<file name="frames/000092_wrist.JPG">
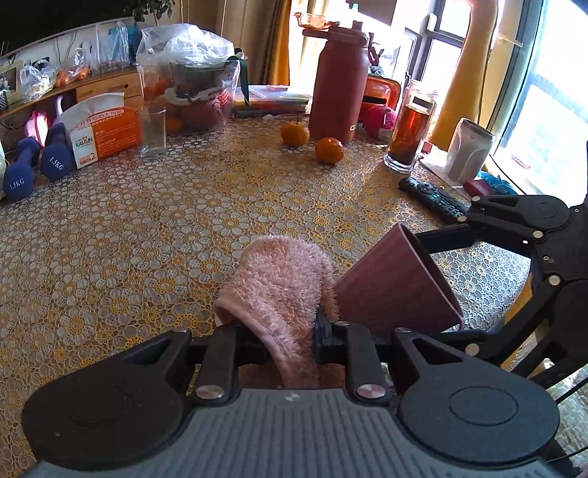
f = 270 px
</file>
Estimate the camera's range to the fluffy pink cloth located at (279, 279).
12.8 cm
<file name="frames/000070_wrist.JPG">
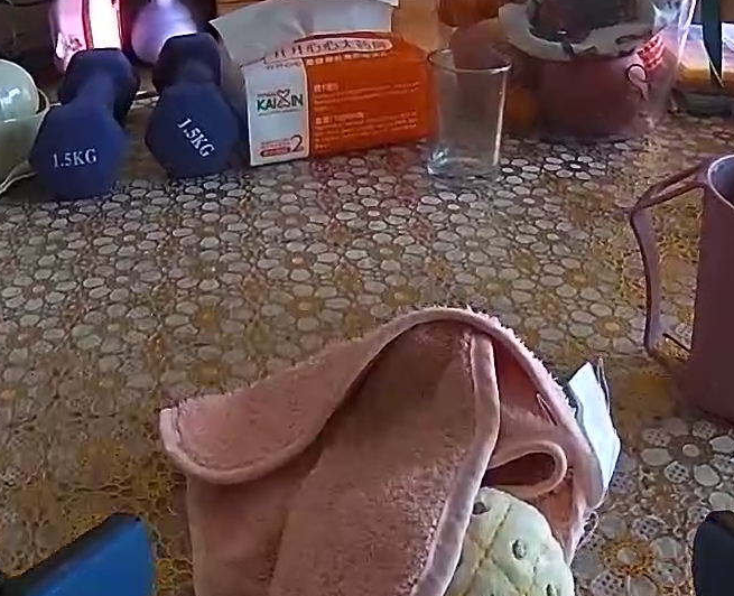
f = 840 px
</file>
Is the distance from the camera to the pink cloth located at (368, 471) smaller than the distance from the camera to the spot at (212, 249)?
yes
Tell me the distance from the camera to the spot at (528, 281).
43.8 cm
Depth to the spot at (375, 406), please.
28.1 cm
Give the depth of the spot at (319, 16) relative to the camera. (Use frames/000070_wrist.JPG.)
55.0 cm
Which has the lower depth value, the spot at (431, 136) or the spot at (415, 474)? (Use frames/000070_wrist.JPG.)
the spot at (415, 474)
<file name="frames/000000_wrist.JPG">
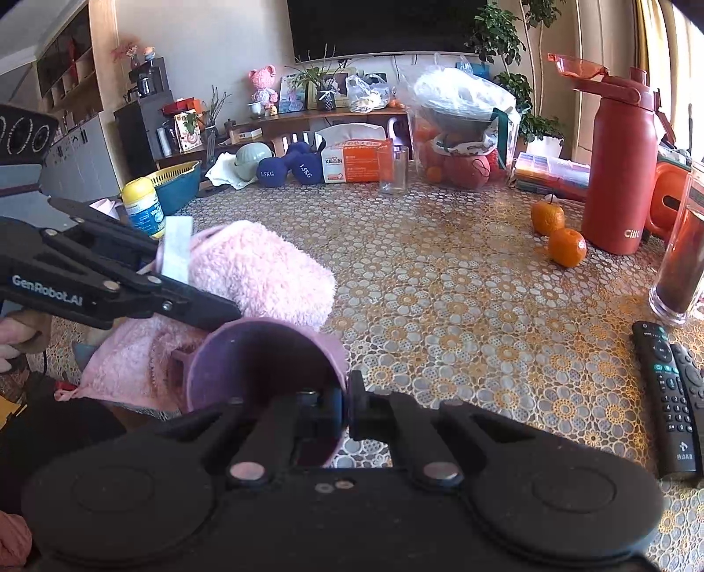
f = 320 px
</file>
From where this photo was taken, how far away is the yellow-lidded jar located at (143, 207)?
46.0 cm
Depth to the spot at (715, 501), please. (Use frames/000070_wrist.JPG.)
30.4 cm
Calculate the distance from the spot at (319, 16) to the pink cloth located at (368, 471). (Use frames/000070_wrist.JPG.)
38.4 cm
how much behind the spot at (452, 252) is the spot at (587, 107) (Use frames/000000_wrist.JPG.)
70.0 cm
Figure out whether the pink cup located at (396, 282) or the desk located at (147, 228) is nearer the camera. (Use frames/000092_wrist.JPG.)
the pink cup
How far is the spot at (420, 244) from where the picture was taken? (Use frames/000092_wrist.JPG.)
18.4 cm
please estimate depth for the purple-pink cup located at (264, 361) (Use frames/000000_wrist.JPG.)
14.8 cm
